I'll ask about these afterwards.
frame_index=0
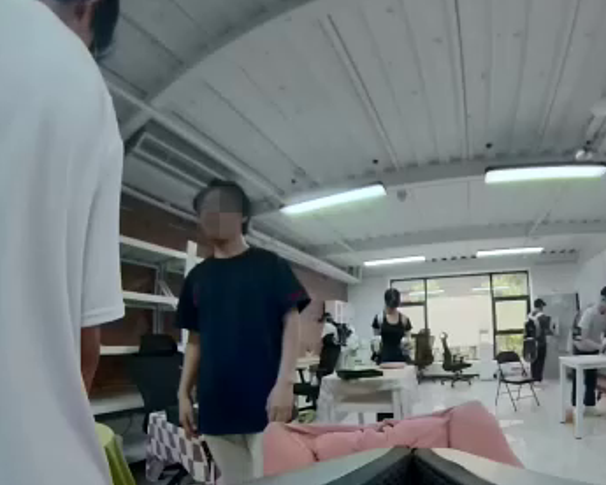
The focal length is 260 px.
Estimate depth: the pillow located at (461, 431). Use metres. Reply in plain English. That's 0.50 m.
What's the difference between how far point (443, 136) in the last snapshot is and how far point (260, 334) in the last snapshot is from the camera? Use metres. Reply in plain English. That's about 1.35 m.
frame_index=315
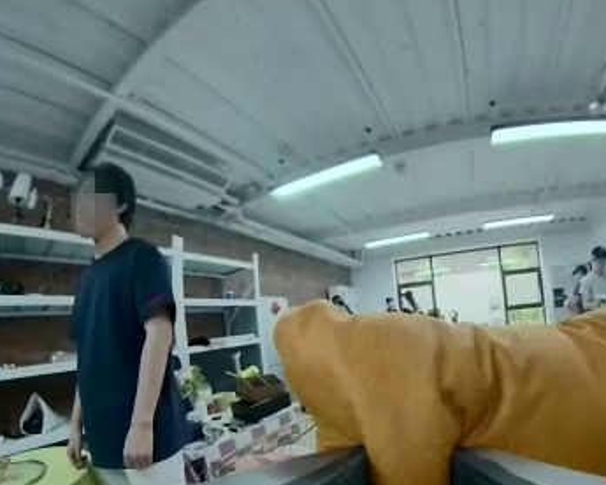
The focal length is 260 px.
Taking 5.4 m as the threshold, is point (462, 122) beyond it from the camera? No
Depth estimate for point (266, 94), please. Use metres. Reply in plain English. Approximately 2.19 m.
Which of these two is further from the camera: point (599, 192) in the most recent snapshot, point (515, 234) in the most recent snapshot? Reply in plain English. Point (515, 234) in the most recent snapshot is farther.
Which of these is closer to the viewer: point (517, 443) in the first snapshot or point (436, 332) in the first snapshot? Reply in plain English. That's point (517, 443) in the first snapshot.
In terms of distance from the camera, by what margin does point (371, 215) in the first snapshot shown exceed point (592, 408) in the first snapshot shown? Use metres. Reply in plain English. I'd say 2.56 m.
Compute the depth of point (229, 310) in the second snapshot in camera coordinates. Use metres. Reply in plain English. It's 3.30 m away.
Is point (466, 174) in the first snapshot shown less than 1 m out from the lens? No
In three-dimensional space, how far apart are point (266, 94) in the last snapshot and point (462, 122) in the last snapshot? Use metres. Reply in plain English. Approximately 1.73 m.
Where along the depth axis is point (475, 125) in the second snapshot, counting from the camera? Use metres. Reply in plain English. Depth: 2.17 m.
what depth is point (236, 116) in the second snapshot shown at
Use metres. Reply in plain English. Estimated at 2.42 m.
